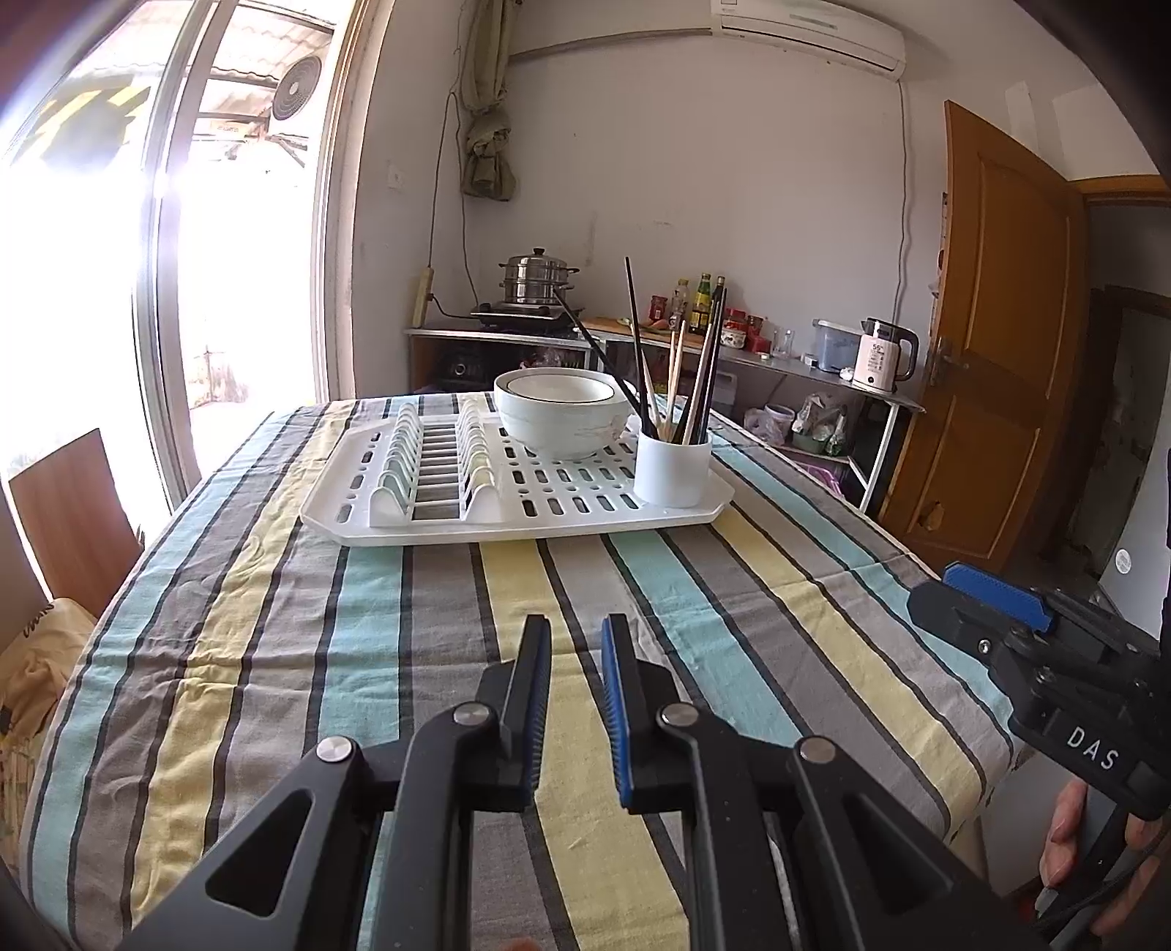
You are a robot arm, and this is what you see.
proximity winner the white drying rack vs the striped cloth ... the striped cloth
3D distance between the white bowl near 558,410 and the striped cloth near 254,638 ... 12.9 inches
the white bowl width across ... 5.2 inches
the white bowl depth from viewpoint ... 16.7 inches
